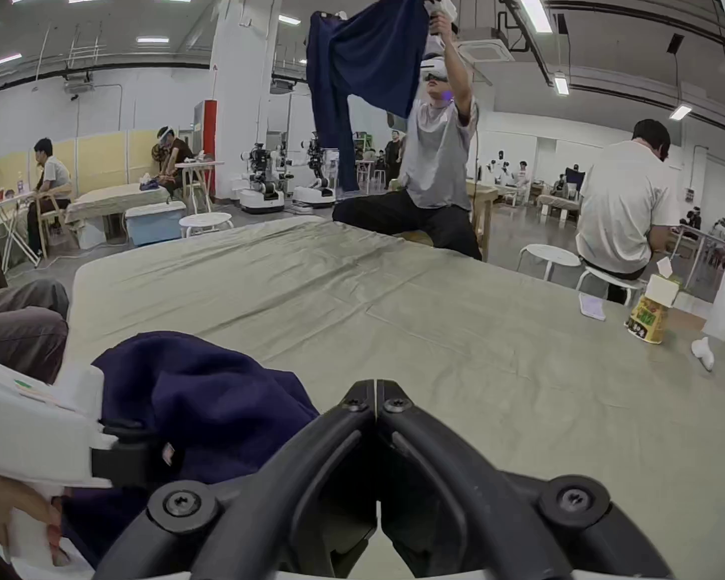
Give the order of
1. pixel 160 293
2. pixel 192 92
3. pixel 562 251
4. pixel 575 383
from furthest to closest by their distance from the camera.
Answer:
pixel 192 92, pixel 562 251, pixel 160 293, pixel 575 383

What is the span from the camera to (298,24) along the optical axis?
5.81 metres

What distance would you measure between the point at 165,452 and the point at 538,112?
932.6 centimetres

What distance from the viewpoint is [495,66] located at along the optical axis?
607.7 centimetres

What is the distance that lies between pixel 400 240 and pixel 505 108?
8497 mm

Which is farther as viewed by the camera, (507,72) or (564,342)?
(507,72)

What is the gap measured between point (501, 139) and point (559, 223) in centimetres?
326.7

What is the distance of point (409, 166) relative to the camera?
1.28 meters

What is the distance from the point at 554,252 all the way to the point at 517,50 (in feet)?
18.75

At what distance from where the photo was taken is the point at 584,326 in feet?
1.79

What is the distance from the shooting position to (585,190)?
3.205ft

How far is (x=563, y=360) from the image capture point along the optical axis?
441 millimetres

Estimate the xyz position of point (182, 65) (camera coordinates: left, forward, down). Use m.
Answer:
(4.831, 4.799, -5.599)

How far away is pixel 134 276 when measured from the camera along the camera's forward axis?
66.1 cm

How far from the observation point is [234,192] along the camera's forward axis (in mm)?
3905

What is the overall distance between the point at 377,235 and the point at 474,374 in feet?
2.65

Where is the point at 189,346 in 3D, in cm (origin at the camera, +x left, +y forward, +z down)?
(19.4, 28.2, 6.7)

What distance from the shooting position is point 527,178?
674.5 cm

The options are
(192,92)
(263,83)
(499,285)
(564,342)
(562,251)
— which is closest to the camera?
(564,342)

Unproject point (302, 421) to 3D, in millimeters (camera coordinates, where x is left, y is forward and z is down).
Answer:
(59, 256, 128)

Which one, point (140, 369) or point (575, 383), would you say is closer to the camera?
point (140, 369)

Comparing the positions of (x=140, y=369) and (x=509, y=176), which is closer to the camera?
(x=140, y=369)

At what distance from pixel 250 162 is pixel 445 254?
347.6 centimetres
